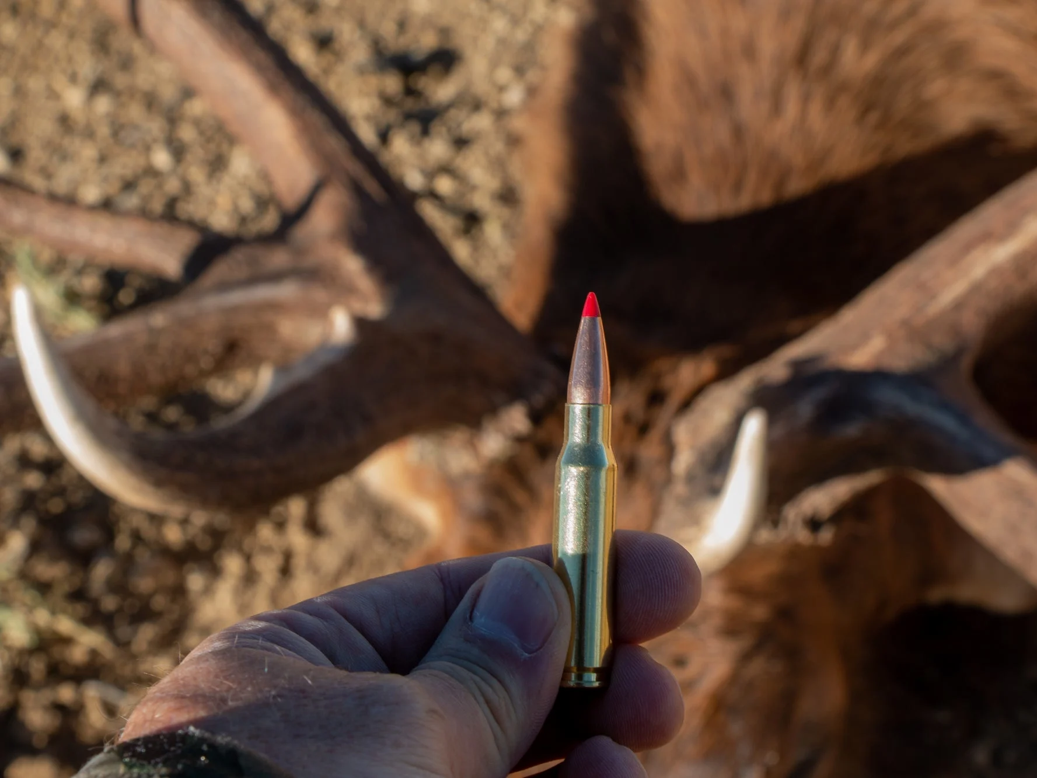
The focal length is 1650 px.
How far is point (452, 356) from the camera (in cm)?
41.5
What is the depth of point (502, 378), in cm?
42.1
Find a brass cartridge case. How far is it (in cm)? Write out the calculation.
Position in the image: (586, 540)
Edge pixels: (583, 404), (588, 684)
Apparent span = √((588 − 583)² + (684 − 404)²) = 280 px
Real span ≈ 5.1 cm
Distance from the camera = focal length × real span / apparent span = 1650 × 5.1 / 280 = 30.1 cm
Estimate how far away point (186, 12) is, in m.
0.44
